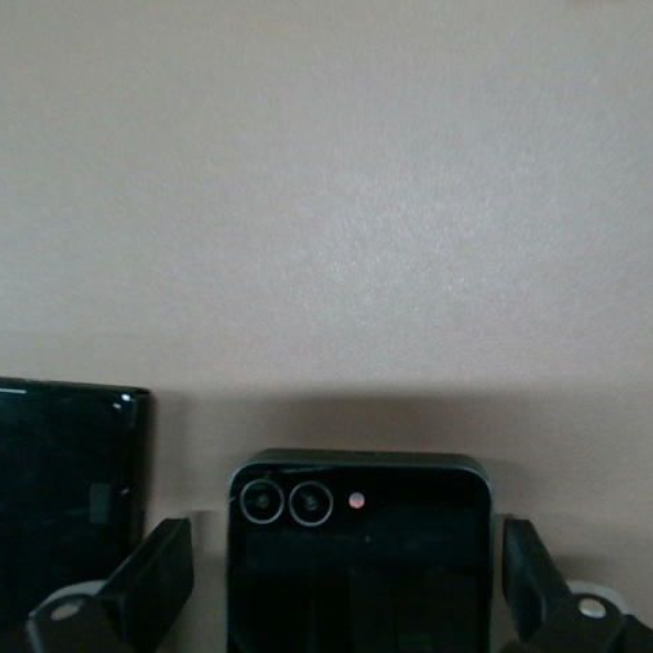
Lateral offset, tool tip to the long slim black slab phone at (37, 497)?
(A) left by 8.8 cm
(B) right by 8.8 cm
A
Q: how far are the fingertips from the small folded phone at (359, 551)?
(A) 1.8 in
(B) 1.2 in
B
